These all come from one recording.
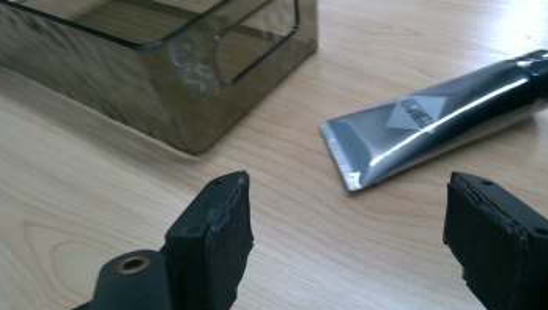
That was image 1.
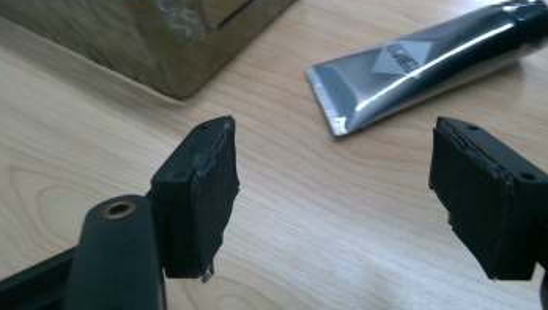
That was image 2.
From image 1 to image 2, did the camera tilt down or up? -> Down.
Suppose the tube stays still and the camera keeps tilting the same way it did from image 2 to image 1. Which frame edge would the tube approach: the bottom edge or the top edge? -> The bottom edge.
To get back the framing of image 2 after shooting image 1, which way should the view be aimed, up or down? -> Down.
